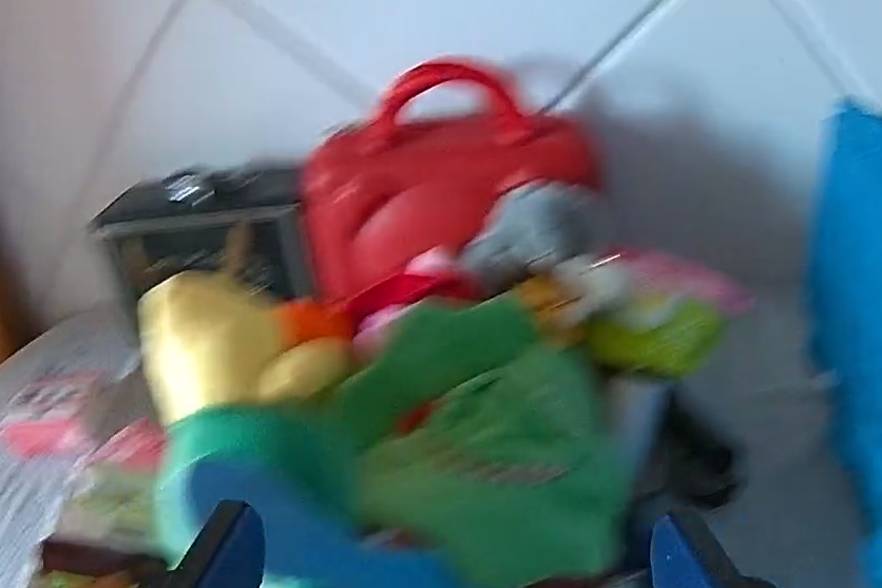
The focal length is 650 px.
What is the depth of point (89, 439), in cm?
57.7
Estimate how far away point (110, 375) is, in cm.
69.8
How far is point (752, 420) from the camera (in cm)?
53.9
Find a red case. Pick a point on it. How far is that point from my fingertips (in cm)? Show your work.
Where the fingertips would meet: at (446, 506), depth ~ 13.1 cm
Red case: at (391, 192), depth ~ 56.9 cm
Ahead = object depth - fingertip depth = 56.9 - 13.1 = 43.8 cm
Right of the fingertips ~ -4.9 cm
Down from the fingertips ~ -16.3 cm
Straight-line distance = sqrt(ahead**2 + right**2 + down**2) = sqrt(43.8**2 + (-4.9)**2 + (-16.3)**2) = 47.0 cm
